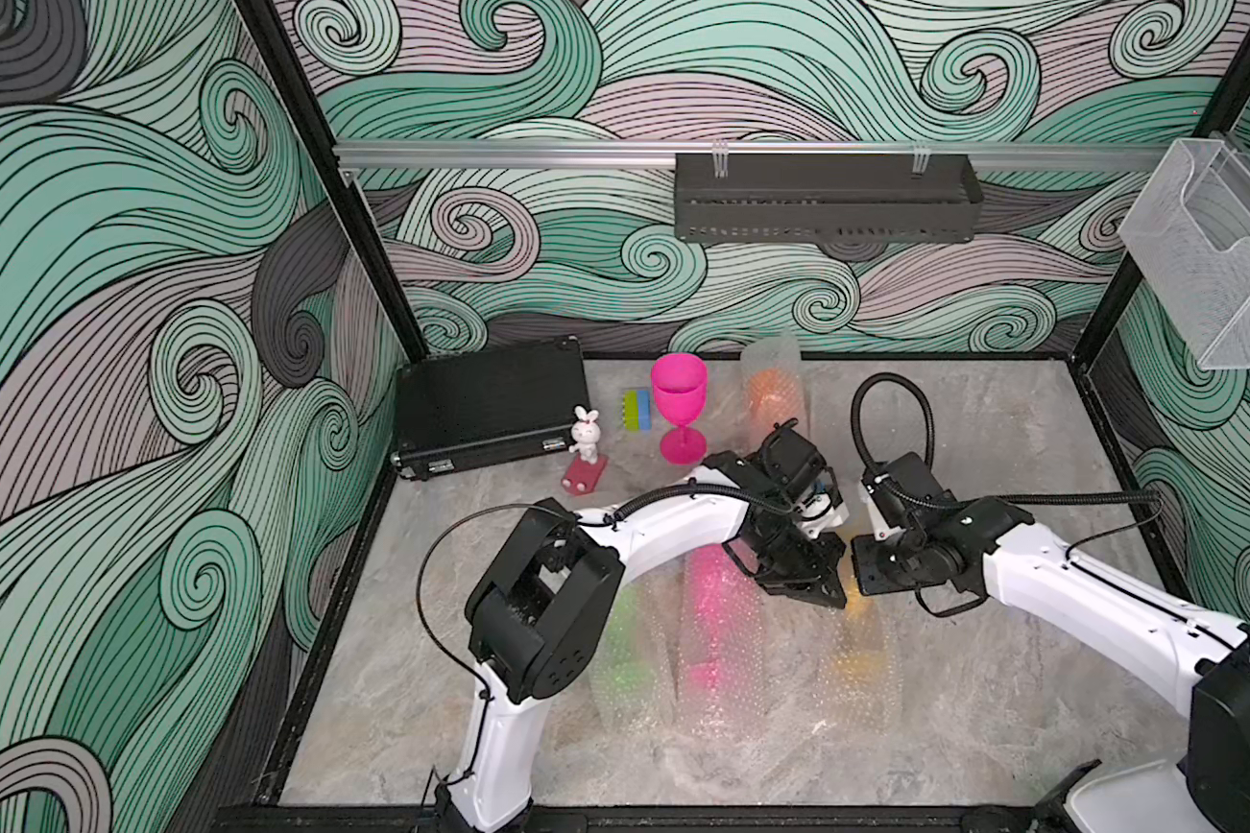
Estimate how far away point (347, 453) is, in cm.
104.7
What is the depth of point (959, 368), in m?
1.232
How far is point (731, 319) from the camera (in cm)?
121.0
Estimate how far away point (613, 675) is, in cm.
78.0
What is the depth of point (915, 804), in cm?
78.5
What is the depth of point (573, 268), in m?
1.156
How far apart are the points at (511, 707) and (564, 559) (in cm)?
11.9
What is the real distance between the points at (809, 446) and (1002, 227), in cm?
56.7
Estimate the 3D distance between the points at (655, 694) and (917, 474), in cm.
38.0
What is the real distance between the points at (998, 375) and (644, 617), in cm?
74.8
